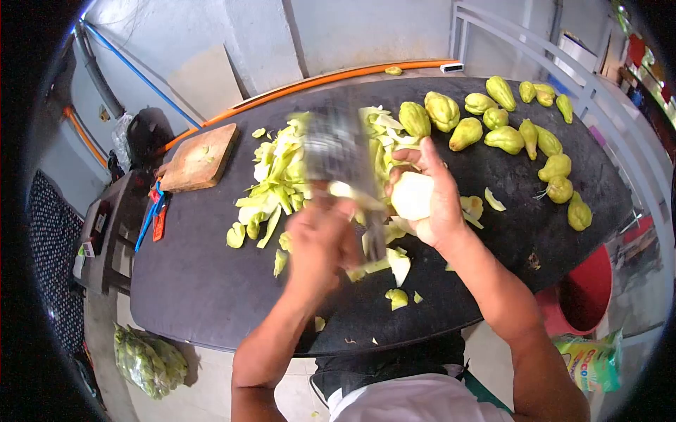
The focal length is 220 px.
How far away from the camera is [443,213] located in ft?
0.796

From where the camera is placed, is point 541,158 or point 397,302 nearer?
point 397,302

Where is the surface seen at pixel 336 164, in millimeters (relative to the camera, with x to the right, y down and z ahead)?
(-25, -40, 240)

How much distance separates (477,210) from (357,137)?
0.282 meters

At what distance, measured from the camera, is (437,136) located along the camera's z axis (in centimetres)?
48.4

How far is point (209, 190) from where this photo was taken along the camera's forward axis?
19.39 inches

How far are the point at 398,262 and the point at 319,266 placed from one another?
15.9cm

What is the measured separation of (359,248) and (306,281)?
7.5cm

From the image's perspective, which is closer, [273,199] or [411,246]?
[411,246]

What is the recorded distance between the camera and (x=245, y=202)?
0.414m

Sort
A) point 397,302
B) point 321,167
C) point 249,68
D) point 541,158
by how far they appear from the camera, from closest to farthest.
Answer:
1. point 321,167
2. point 397,302
3. point 541,158
4. point 249,68

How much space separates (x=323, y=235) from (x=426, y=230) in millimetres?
137

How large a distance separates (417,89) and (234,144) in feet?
2.011

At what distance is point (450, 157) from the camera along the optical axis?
45.3 cm

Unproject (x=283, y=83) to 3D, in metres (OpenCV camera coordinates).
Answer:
(-0.601, -0.927, 1.482)

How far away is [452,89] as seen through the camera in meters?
0.644

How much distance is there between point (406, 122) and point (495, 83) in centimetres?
41.1

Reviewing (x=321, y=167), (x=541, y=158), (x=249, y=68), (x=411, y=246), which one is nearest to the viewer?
(x=321, y=167)

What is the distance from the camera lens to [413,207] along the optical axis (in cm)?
27.4

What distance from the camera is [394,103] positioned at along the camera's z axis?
0.585 metres

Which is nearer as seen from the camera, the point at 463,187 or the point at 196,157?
the point at 463,187

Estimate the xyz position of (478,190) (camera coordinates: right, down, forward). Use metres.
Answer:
(0.248, -0.018, 0.400)

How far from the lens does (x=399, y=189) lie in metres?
0.271
